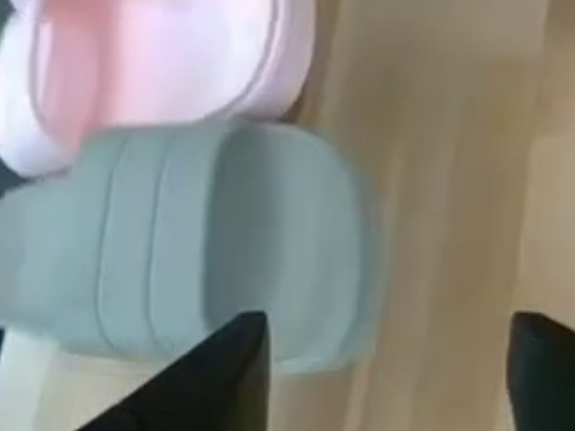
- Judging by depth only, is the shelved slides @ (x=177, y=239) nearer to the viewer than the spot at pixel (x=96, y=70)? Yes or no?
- Yes
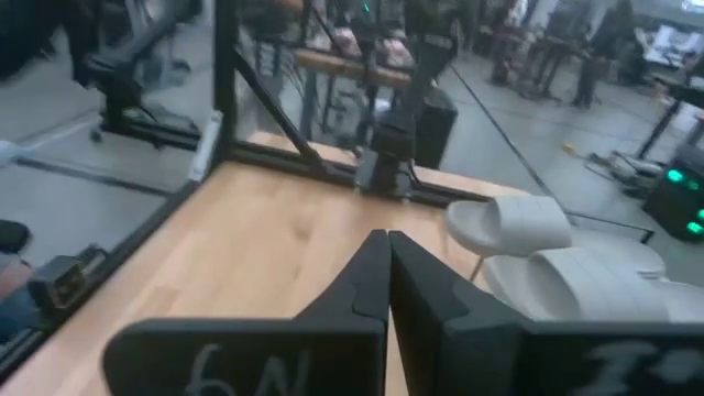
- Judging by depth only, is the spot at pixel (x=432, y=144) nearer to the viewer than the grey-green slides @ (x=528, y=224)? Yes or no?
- No
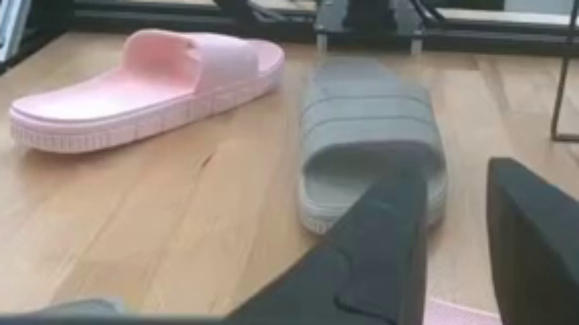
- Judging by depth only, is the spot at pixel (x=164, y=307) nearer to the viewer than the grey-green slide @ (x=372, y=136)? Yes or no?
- Yes
